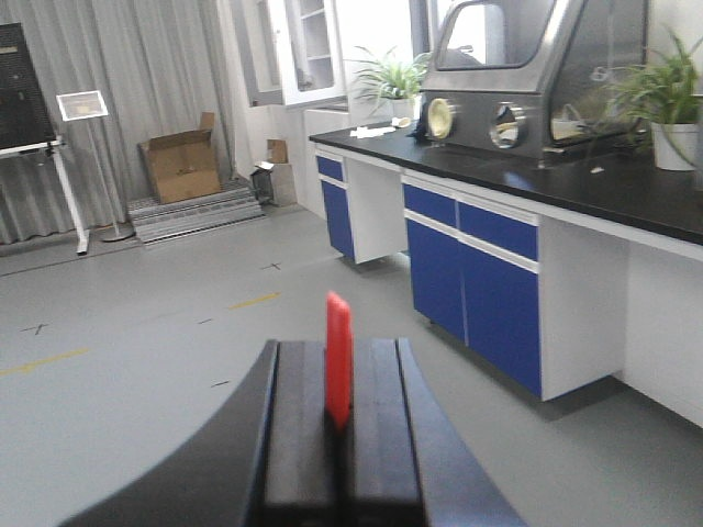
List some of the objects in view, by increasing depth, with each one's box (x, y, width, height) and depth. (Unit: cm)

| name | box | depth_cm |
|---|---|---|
| potted green plant | [612, 30, 91, 140] | 134.2 |
| blue and white cabinet | [402, 170, 225, 230] | 160.9 |
| silver train-shaped frame | [422, 0, 226, 158] | 161.3 |
| white paper | [350, 126, 45, 12] | 280.8 |
| blue and white cabinet | [315, 147, 93, 117] | 282.2 |
| potted green plant | [355, 46, 74, 73] | 296.7 |
| cardboard box | [140, 112, 82, 91] | 427.6 |
| cardboard box | [267, 139, 21, 25] | 453.8 |

